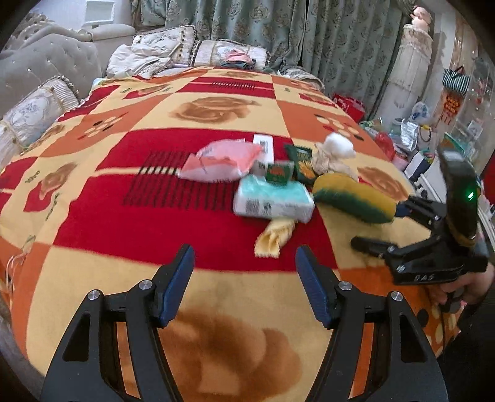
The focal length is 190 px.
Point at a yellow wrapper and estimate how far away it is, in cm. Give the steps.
Position in the image: (274, 236)
Edges: (261, 257), (286, 218)
Span in pixels = √((286 − 261)² + (257 − 218)²) = 46 px
Real span ≈ 4.5 cm
Distance = focal length × real span / span in pixels = 190 × 4.5 / 46 = 18.6 cm
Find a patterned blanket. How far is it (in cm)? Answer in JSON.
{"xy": [216, 225], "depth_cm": 18.7}
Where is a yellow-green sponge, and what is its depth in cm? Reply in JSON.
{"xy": [355, 198], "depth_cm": 18.5}
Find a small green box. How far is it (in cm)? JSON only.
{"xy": [280, 173], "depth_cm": 19.3}
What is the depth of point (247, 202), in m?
0.176
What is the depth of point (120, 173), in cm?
22.0
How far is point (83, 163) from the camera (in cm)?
23.3
